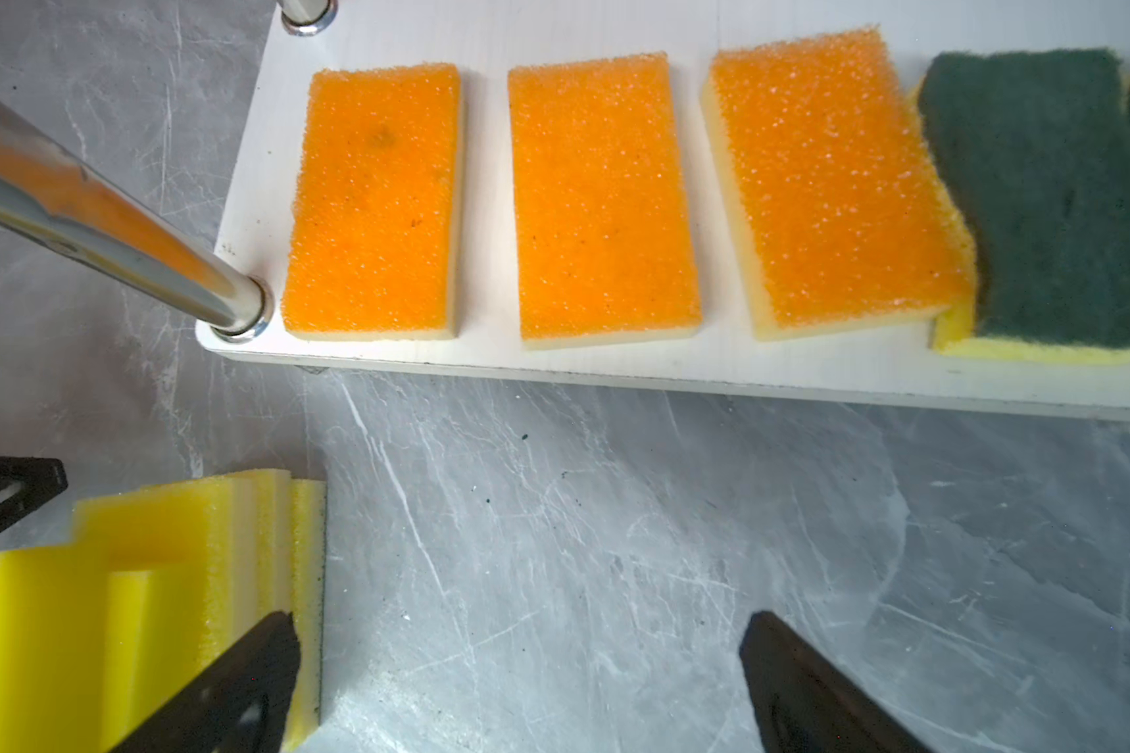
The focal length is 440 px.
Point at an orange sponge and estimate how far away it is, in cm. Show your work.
Position in the image: (608, 275)
Opposite edges: (588, 62), (613, 341)
Apparent size = √((613 − 588)² + (341 − 62)²) = 280 px
Real size ≈ 11.6 cm
Distance from the camera = focal length × real size / apparent size = 440 × 11.6 / 280 = 18.2 cm
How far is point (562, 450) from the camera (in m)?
0.24
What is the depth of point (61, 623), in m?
0.14
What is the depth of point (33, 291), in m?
0.29
